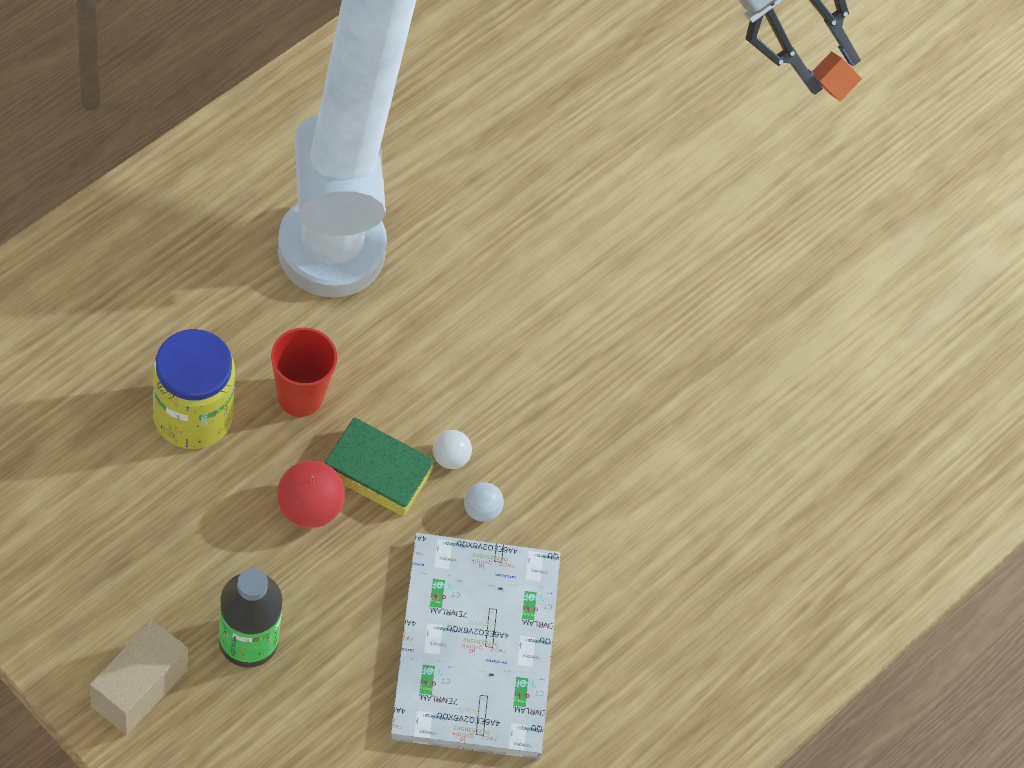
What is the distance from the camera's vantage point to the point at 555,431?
116.43 inches

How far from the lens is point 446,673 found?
2.788 metres

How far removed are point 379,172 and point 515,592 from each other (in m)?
0.474

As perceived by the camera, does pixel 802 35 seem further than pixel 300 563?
Yes

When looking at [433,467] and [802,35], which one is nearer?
[433,467]

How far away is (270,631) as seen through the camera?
8.925 ft

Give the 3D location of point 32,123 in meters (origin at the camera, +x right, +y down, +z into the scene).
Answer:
(-0.689, -0.374, 3.826)

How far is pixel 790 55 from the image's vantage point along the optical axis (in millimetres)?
2762

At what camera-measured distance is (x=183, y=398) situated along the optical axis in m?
2.795

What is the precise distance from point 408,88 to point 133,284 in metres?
0.418

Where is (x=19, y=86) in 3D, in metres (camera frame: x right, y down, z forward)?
(-0.713, -0.430, 3.853)

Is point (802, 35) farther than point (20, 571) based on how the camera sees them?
Yes

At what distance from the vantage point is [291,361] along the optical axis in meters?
2.916

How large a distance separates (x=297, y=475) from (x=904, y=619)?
67.8 centimetres

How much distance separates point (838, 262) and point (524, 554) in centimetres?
54.6

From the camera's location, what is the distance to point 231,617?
2692 mm

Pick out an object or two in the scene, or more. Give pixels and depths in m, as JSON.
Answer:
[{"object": "bottle", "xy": [250, 618], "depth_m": 2.686}, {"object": "sponge", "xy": [380, 466], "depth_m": 2.880}]

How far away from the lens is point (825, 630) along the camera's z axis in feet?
9.455
